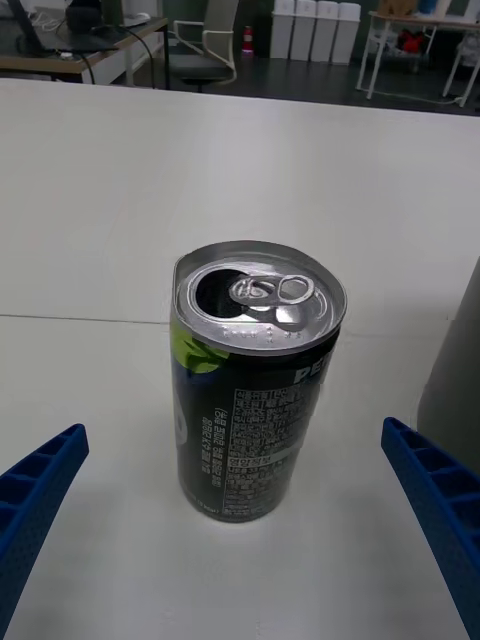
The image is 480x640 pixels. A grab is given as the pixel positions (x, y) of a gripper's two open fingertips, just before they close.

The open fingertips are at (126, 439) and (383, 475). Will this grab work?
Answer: No

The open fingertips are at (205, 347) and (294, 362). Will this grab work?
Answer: No

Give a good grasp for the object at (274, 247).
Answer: [[146, 341], [354, 368]]

